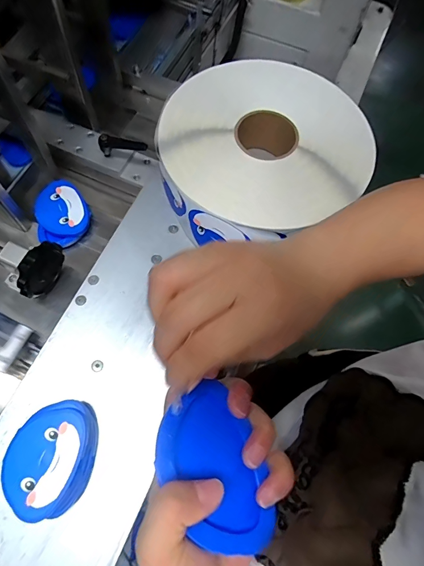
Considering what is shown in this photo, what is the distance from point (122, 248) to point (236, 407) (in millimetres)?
303

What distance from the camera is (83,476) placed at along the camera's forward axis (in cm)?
34.4

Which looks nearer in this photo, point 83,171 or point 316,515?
point 316,515

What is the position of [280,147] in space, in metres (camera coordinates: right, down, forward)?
(0.095, -0.195, 0.510)

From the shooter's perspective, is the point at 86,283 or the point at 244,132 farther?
the point at 244,132

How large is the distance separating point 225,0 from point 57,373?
811 mm

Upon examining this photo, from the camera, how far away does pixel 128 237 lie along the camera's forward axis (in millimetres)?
477

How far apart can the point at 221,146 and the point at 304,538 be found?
38.8 cm

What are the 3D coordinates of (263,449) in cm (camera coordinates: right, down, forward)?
(3.1, 10.2, 22.5)

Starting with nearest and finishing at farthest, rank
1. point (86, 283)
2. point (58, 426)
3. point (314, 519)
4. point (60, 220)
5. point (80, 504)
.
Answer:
1. point (314, 519)
2. point (58, 426)
3. point (80, 504)
4. point (86, 283)
5. point (60, 220)

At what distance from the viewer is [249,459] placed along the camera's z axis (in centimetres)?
22.2

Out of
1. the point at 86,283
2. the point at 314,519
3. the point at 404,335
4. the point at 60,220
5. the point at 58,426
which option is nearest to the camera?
the point at 314,519

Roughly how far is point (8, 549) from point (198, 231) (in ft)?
1.25

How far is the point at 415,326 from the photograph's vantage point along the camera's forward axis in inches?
25.77

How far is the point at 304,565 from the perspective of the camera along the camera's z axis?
20.3 centimetres

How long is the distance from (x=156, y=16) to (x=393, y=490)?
0.77 meters

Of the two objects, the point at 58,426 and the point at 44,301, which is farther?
the point at 44,301

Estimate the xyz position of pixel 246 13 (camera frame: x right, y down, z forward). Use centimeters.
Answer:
(8.6, -70.3, 91.9)

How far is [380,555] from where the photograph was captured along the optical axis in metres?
0.19

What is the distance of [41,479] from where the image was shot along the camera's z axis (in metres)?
0.33

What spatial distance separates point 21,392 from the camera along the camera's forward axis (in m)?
0.39

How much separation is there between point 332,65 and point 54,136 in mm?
823

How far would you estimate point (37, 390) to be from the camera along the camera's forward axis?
390 millimetres
